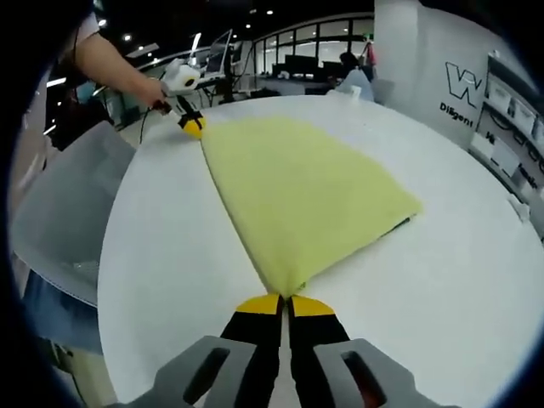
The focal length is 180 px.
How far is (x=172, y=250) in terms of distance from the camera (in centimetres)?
14.5

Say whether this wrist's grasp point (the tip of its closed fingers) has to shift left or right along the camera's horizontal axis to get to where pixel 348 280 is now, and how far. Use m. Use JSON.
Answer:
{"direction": "right", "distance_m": 0.041}

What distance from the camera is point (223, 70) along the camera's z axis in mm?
579

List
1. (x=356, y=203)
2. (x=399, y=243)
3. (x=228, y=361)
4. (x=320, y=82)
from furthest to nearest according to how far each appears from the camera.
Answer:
(x=320, y=82), (x=356, y=203), (x=399, y=243), (x=228, y=361)

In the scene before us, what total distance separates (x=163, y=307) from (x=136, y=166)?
1.051ft

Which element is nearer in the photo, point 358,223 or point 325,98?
point 358,223

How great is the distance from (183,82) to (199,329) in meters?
0.417

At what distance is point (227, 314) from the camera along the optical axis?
4.26 inches

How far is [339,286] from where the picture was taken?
4.88 inches

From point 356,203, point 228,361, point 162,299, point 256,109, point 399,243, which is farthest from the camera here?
point 256,109

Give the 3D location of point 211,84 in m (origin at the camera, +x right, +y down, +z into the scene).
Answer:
(-0.314, -0.574, 0.609)

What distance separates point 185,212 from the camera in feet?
0.588

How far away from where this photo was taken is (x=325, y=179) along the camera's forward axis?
0.683 feet

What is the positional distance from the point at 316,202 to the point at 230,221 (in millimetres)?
87

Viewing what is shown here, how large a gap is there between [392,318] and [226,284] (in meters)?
0.131

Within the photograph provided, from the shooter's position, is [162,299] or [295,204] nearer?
[162,299]

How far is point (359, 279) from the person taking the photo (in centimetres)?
12.7

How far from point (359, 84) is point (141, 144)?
2.101m

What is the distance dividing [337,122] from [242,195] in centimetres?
35.4

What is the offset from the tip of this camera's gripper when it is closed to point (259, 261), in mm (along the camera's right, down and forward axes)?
(-29, -17, 12)

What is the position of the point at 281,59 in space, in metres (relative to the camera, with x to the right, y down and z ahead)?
(0.003, -4.896, 4.225)

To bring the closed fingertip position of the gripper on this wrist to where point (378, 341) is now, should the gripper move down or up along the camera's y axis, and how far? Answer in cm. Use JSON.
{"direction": "down", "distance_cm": 3.6}

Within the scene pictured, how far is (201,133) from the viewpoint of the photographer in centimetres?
33.8

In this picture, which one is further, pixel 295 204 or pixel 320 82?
pixel 320 82

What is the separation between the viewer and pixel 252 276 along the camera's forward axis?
0.131 meters

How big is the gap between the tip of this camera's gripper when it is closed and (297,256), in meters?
0.024

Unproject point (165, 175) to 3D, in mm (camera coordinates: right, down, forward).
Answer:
(-183, -59, 237)
